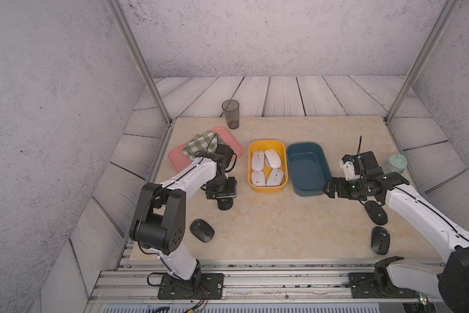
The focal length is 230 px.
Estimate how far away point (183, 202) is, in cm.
48.0
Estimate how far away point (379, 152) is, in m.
1.101
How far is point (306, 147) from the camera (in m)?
1.042
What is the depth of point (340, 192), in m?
0.741
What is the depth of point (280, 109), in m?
1.233
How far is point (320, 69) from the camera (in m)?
1.061
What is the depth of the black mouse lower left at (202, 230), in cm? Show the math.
True span ≈ 9.1 cm
Opposite edges: (193, 222), (211, 239)
Span in the image = √((211 - 193)² + (239 - 222)²) = 25 px
Depth = focal length × true span / span in the image = 230 × 9.1 / 25 = 83.7 cm
